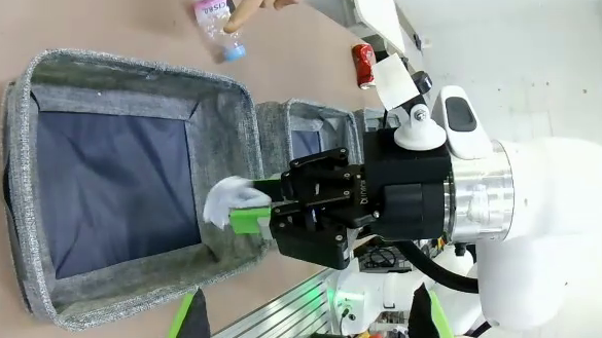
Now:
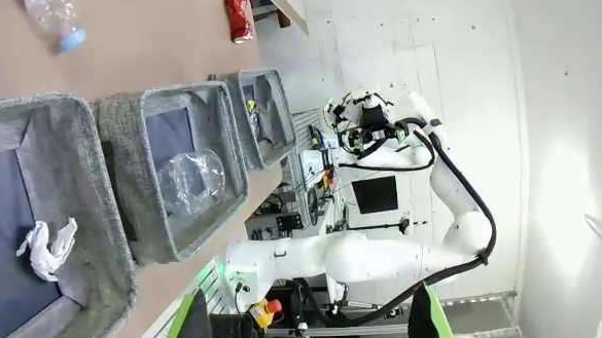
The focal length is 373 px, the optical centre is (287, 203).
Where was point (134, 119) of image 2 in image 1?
[281, 119]
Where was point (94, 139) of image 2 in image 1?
[252, 120]
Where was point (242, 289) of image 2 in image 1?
[348, 316]
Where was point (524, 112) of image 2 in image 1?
out of view
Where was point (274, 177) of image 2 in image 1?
hidden
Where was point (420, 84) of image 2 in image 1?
hidden
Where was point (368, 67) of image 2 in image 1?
[487, 132]
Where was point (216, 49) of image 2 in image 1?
[345, 90]
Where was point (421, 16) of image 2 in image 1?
[536, 81]
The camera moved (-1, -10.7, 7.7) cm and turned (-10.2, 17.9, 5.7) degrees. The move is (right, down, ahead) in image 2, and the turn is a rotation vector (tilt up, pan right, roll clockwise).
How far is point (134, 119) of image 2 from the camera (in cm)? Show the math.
Match in image 1: (281, 119)
Lens distortion: too large to triangulate
Depth ≈ 38.6 cm
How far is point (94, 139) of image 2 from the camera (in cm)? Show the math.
Match in image 1: (252, 120)
Lens distortion: too large to triangulate
Depth ≈ 31.0 cm
